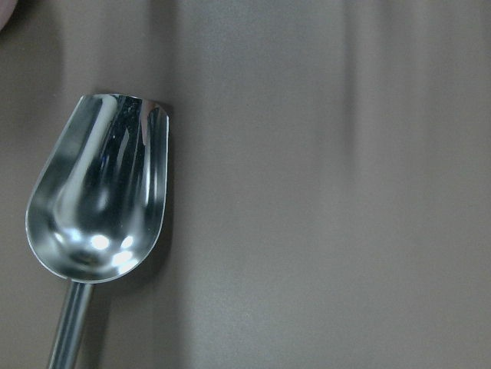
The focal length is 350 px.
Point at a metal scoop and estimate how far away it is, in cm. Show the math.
Position in the image: (94, 215)
Opposite edges: (30, 199), (145, 257)
Size in the image = √((145 - 30)² + (257 - 199)²) = 129 px
Physical size ≈ 9.3 cm
Distance from the camera = focal length × physical size / size in the image = 350 × 9.3 / 129 = 25.2 cm
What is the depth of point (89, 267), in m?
0.258
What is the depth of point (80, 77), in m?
0.295
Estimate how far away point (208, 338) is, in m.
0.305
